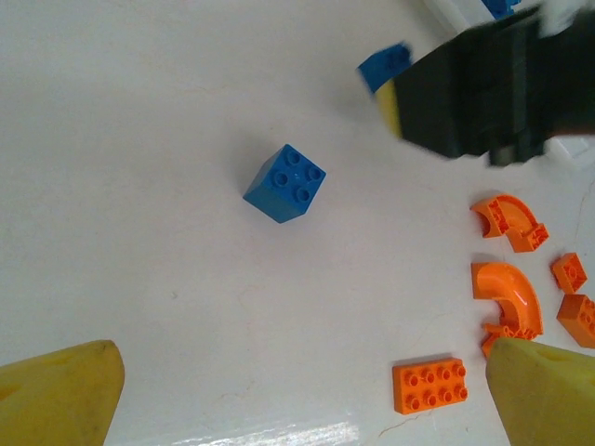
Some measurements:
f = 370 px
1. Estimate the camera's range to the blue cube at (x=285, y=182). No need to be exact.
The distance between the lens and the blue cube at (x=285, y=182) is 21 cm.
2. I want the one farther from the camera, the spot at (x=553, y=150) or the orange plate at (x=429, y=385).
Comparing how far the spot at (x=553, y=150) and the orange plate at (x=429, y=385) are from the camera, the farther is the spot at (x=553, y=150).
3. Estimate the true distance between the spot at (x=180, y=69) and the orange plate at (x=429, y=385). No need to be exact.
The distance separating the spot at (x=180, y=69) and the orange plate at (x=429, y=385) is roughly 28 cm.
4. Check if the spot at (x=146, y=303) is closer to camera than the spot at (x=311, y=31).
yes
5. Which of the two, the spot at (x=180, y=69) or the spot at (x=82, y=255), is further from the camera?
Checking the spot at (x=180, y=69) against the spot at (x=82, y=255), the farther from the camera turns out to be the spot at (x=180, y=69).
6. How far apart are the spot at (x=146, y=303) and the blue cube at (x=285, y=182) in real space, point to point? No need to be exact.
Taking depth into account, the spot at (x=146, y=303) and the blue cube at (x=285, y=182) are 11 cm apart.
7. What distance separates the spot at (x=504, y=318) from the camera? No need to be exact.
The z-distance from the camera to the spot at (x=504, y=318) is 32 cm.
